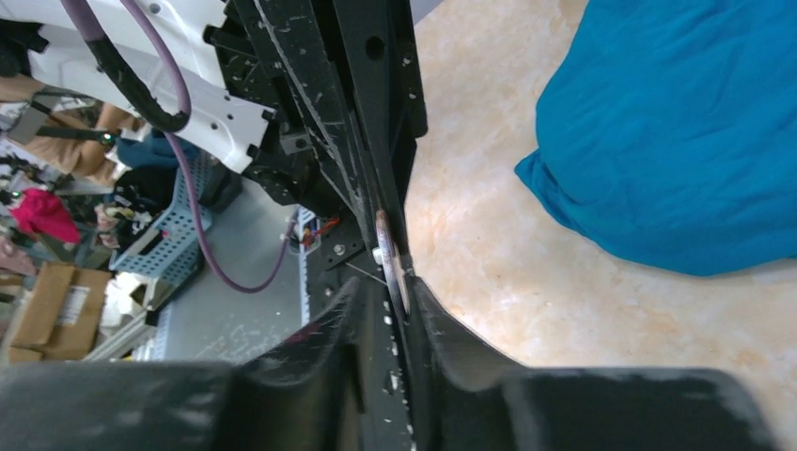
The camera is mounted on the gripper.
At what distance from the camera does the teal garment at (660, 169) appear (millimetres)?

I'd say 271 mm.

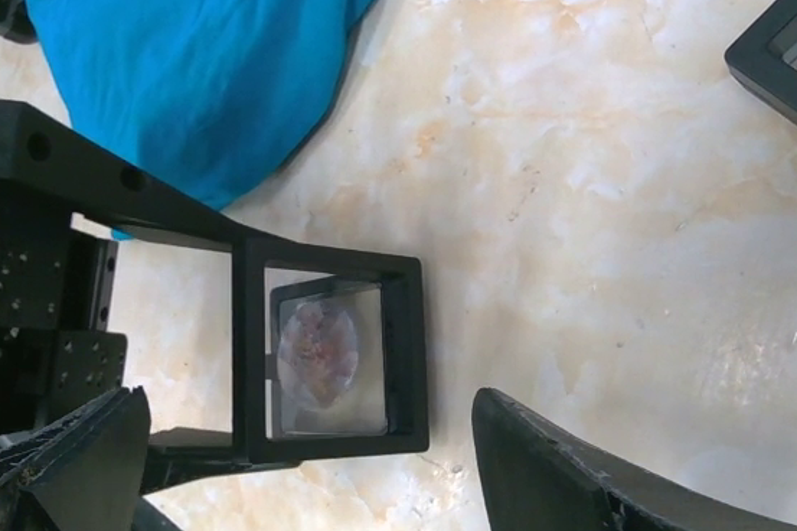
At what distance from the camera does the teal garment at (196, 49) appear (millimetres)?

I'd say 262 mm.

